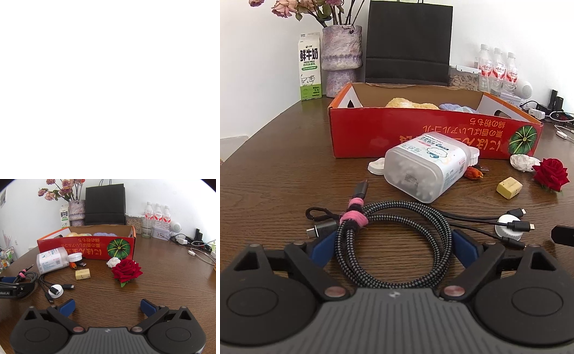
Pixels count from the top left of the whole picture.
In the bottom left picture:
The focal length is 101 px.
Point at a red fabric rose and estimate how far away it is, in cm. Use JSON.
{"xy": [127, 270], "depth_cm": 18.8}
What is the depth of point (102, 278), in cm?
21.4
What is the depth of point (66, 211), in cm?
57.4
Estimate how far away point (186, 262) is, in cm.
27.9
